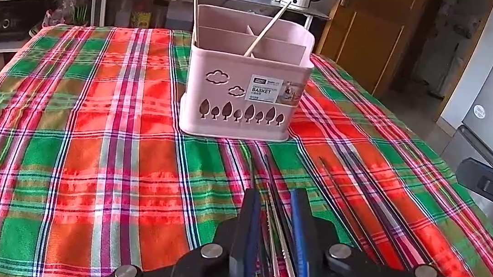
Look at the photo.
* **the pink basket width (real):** 138 millimetres.
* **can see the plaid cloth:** True.
